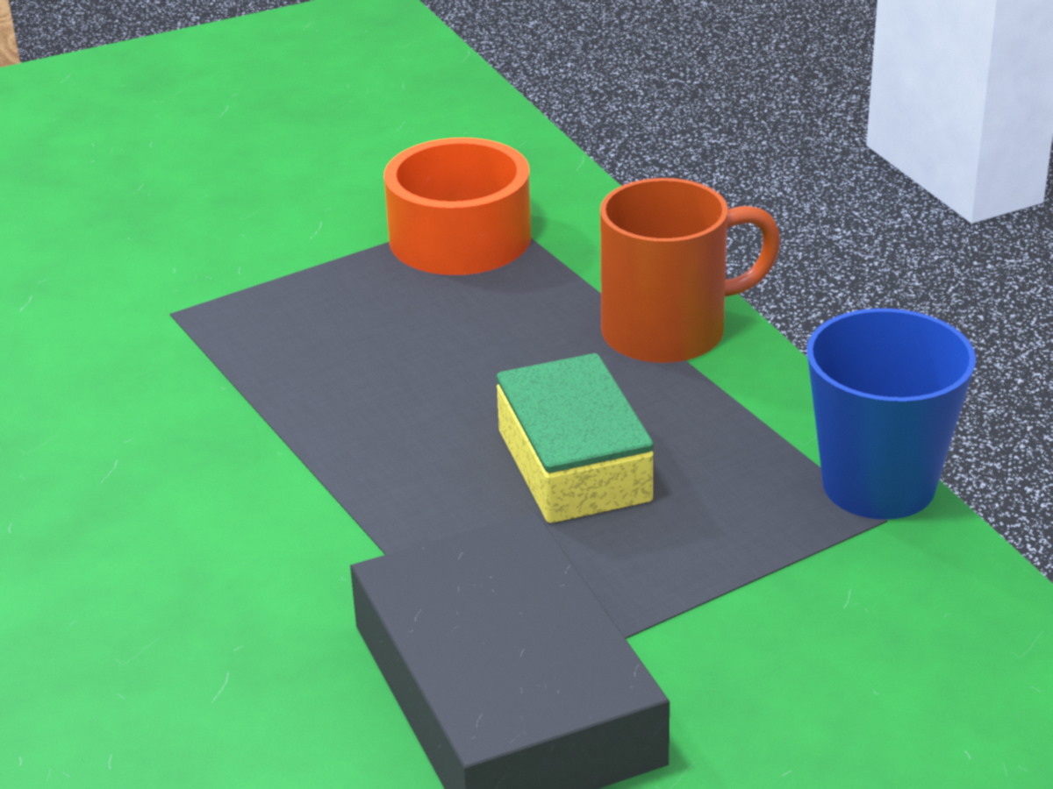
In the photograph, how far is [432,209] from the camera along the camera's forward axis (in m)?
1.22

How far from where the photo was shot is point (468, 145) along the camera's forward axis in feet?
4.23

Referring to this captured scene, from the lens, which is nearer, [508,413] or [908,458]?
[908,458]

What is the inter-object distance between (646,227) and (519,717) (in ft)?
1.33

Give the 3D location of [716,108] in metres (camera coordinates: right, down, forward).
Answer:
(0.274, -0.413, 2.893)

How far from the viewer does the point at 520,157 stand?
1.27 metres

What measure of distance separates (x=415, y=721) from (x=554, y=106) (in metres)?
2.08

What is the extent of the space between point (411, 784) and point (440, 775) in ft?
0.05

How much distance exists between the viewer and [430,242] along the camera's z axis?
123.8 centimetres

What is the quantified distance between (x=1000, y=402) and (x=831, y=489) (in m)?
1.29

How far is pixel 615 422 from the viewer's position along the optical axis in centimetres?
104.7

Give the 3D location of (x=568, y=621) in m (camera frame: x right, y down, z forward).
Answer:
(0.019, 0.104, 0.918)

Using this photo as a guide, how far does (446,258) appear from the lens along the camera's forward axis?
1.24 metres

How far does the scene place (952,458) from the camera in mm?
2191

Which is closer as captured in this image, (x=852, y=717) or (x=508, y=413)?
(x=852, y=717)

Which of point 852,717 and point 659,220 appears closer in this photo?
point 852,717

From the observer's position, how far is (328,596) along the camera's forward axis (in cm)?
100.2
